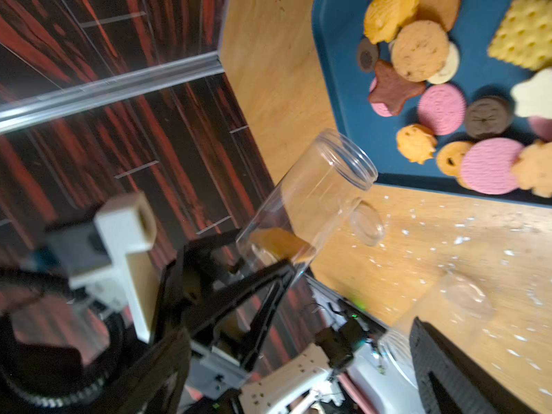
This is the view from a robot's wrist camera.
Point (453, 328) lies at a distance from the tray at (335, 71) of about 0.312 meters.
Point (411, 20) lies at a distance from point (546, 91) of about 0.112 meters.
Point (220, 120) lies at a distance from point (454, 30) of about 0.685 meters.
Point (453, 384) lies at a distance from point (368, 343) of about 0.627 meters.
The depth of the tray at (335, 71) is 0.293 meters.
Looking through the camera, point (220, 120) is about 0.762 meters away.
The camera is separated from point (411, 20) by 0.184 meters.
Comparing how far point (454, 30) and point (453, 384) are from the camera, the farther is point (454, 30).
